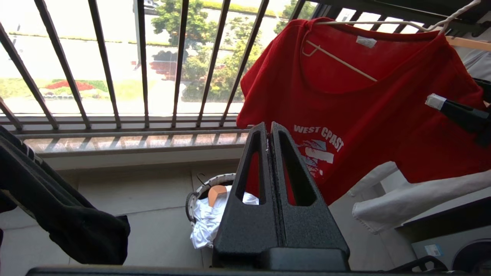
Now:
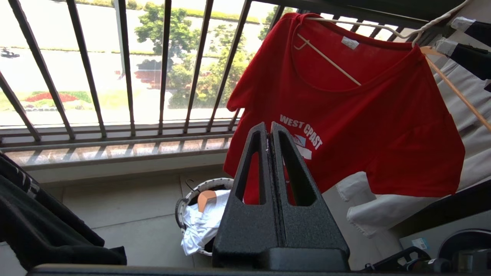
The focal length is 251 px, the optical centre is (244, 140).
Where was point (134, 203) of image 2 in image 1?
[146, 193]
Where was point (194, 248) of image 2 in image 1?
[203, 242]
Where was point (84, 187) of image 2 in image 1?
[98, 175]
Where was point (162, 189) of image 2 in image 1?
[173, 181]
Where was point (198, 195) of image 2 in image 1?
[208, 189]
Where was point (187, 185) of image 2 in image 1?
[198, 179]
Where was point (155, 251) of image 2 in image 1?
[165, 242]
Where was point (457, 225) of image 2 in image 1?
[475, 233]
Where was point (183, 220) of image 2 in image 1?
[193, 213]
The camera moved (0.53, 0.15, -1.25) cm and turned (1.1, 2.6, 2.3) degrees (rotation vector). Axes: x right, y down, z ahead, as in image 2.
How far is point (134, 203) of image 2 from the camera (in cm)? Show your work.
Same point in image 1: (146, 193)
Lens distortion: small
Corrected for the turn = (146, 193) rotated by (-1.1, -2.6, -2.3) degrees = (135, 203)
Parallax in x = 135 - 134 = 1 px, too small to triangulate
Estimated depth ~ 134.4 cm
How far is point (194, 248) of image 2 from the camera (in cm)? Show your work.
Same point in image 1: (203, 242)
Lens distortion: small
Corrected for the turn = (203, 242) rotated by (-1.1, -2.6, -2.3) degrees = (195, 250)
Parallax in y = 250 - 248 = 2 px, too small to triangulate
Estimated depth ~ 102.1 cm
